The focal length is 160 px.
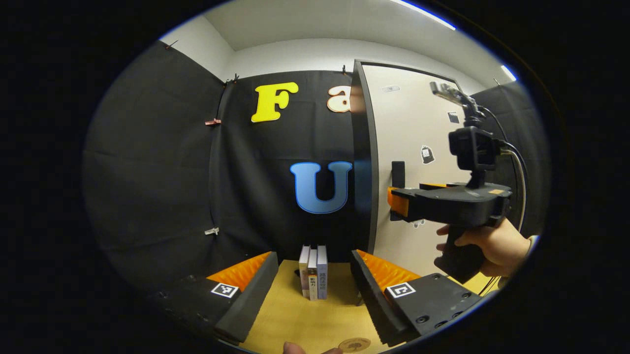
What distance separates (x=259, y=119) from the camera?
80.0cm

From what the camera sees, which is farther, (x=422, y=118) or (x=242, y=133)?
(x=242, y=133)

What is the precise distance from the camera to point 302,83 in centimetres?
79.7

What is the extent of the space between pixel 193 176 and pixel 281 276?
72.9cm

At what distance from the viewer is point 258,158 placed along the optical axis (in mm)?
808

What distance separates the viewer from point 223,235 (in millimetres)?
792

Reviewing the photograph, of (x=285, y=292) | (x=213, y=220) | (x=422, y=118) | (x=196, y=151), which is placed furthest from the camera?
(x=213, y=220)

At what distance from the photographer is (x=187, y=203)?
58.1cm

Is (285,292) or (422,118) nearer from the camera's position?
(422,118)

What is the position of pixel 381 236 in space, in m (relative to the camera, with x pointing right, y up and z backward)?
(0.161, -0.156, -0.327)

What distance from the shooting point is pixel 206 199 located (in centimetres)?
72.4

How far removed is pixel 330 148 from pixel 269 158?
1.067 ft

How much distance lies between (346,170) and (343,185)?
8.3cm

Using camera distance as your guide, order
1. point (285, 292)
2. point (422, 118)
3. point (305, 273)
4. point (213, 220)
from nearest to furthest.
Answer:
point (422, 118) < point (305, 273) < point (285, 292) < point (213, 220)

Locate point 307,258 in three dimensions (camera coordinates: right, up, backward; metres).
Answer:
(-0.021, -0.323, -0.493)

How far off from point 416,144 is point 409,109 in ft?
0.344

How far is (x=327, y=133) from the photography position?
0.791 metres

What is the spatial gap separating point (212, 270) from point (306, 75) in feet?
4.820

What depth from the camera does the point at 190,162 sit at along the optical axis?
0.613 m

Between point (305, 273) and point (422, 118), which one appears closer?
point (422, 118)

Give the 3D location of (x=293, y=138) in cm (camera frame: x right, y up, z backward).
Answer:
(-10.6, 24.2, -79.9)

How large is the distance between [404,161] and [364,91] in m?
0.219

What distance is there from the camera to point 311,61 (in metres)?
0.798
